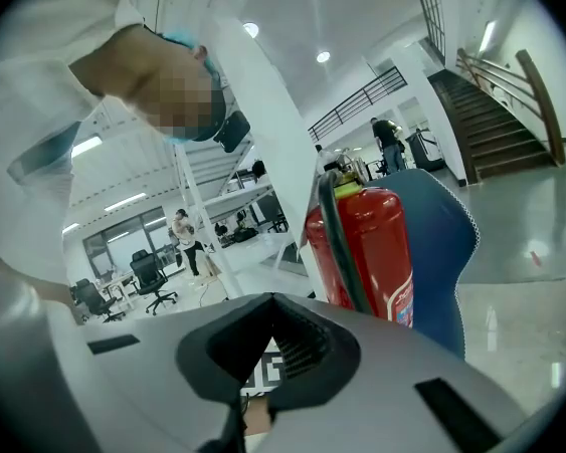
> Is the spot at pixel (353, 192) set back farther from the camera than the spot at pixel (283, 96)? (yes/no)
no
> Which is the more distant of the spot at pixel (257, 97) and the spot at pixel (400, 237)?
spot at pixel (257, 97)
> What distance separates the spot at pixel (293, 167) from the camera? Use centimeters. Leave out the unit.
74.1
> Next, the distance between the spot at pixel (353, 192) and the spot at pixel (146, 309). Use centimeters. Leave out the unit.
338.4
